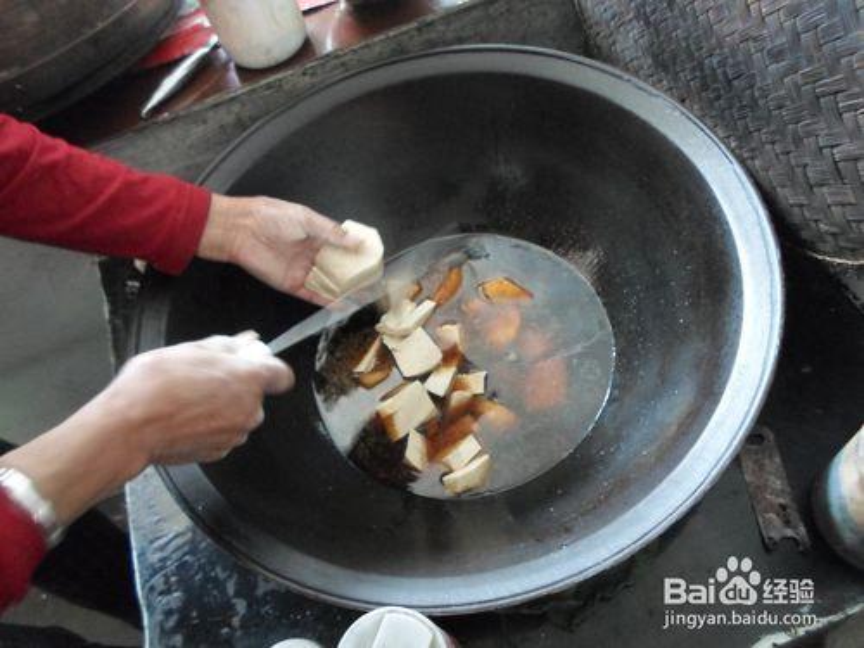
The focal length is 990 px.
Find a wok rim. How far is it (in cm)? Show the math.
Location: (652, 501)
Edge pixels: (232, 553), (771, 232)
Apparent size = sqrt((771 - 232)^2 + (553 - 232)^2) = 627 px
Real size: about 58.1 cm
Depth = focal length * real size / apparent size = 990 * 58.1 / 627 = 91.7 cm
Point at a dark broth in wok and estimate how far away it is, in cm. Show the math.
Location: (515, 363)
Edge pixels: (332, 439), (605, 322)
Apparent size = sqrt((605 - 332)^2 + (439 - 322)^2) = 297 px
Real size: about 35.1 cm
Depth = focal length * real size / apparent size = 990 * 35.1 / 297 = 117.0 cm
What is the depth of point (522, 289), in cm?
122.4
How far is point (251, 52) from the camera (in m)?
1.221
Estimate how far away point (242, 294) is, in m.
1.144
